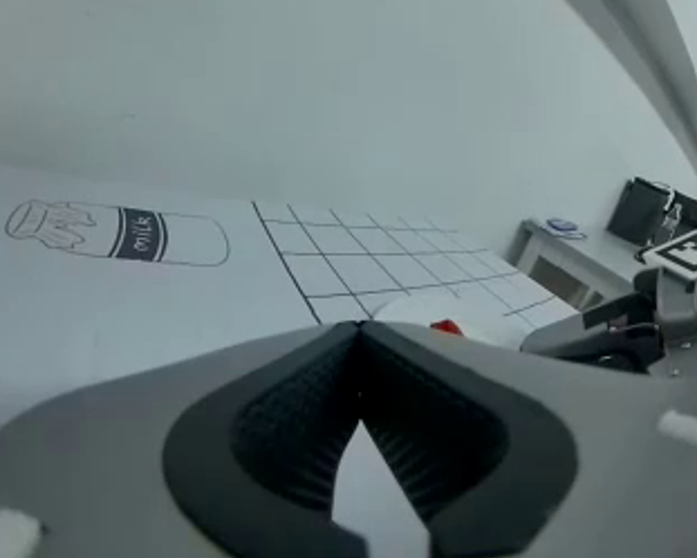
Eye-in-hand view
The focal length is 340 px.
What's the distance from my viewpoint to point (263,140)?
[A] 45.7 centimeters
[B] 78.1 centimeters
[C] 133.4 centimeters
[A]

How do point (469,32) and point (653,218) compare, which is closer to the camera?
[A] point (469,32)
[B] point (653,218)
[A]

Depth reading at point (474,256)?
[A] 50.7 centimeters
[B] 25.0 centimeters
[A]

